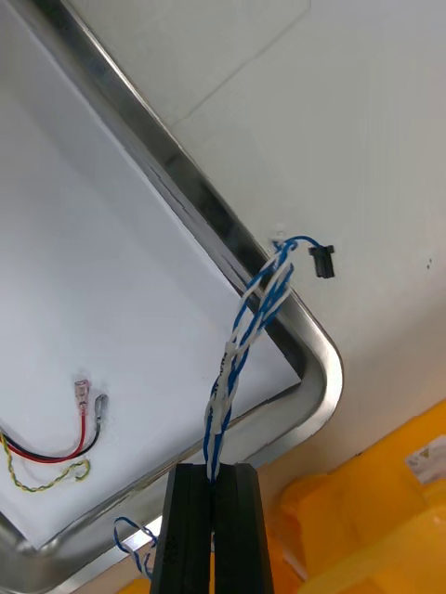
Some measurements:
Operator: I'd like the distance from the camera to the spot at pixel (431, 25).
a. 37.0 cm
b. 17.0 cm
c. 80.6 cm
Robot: b. 17.0 cm
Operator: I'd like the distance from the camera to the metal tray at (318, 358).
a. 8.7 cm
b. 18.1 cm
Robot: b. 18.1 cm
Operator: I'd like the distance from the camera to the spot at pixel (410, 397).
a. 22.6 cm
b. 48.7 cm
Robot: a. 22.6 cm
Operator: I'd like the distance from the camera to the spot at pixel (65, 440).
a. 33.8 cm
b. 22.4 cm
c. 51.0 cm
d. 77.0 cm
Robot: b. 22.4 cm
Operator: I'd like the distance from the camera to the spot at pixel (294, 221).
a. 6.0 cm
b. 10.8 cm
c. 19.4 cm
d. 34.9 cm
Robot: c. 19.4 cm
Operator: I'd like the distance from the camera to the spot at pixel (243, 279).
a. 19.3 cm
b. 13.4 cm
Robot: a. 19.3 cm
